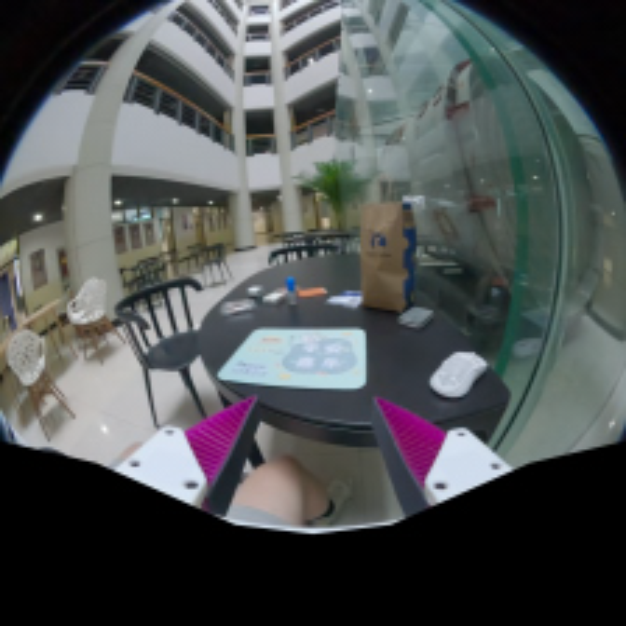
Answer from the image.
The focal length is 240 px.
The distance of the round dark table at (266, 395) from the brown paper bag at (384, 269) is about 42.2 cm.
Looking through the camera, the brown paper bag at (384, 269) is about 60.0 cm away.
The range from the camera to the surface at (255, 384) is 38.9 cm.
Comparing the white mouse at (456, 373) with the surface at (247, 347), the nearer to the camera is the white mouse at (456, 373).
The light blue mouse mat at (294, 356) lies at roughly 46.5 cm from the camera.
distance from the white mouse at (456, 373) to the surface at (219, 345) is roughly 48.5 cm
